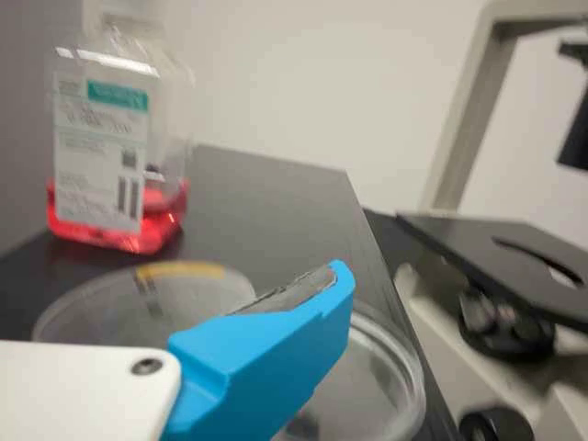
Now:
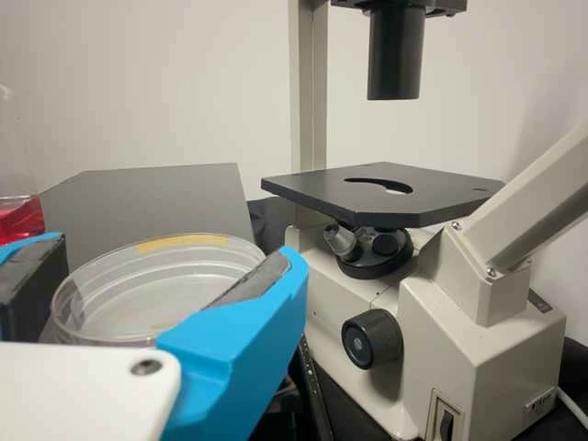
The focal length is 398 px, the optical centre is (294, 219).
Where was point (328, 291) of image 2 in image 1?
[440, 356]
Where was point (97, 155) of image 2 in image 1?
[203, 122]
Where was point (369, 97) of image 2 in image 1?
[561, 161]
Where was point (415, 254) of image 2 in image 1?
[562, 354]
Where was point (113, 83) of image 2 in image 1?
[237, 56]
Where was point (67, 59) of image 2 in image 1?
[201, 23]
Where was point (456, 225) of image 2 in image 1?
out of view
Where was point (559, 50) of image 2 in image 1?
out of view
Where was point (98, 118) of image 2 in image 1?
[214, 87]
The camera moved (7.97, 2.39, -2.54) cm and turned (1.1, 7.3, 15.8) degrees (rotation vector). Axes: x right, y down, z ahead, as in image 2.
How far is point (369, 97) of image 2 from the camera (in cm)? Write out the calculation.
Match in image 1: (561, 161)
Lens distortion: small
Without the rotation = (561, 161) rotated by (-1.1, -7.3, -15.8) degrees = (470, 114)
Disparity in x = 470 - 369 = 101 px
Pixels from centre = 470 - 294 = 176 px
Depth = (focal length · move right - pixels from centre · move ahead) / disparity = (398 · 7.97 - 176 · (-2.54)) / 101 = (3172.06 - (-447.04)) / 101 = 3619.1 / 101 = 35.8 cm
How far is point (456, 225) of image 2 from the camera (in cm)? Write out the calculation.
Match in image 1: out of view, so can't triangulate
Depth by eye ≈ 29.8 cm
